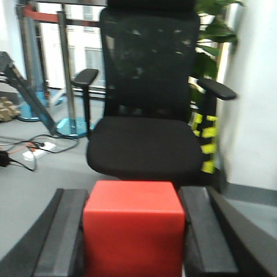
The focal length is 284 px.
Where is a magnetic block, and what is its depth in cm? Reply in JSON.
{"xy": [133, 228], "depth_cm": 8.9}
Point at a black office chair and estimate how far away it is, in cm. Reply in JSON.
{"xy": [145, 104], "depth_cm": 154.0}
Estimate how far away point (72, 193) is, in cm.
10.1
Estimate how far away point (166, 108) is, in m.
1.530
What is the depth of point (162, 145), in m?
1.229
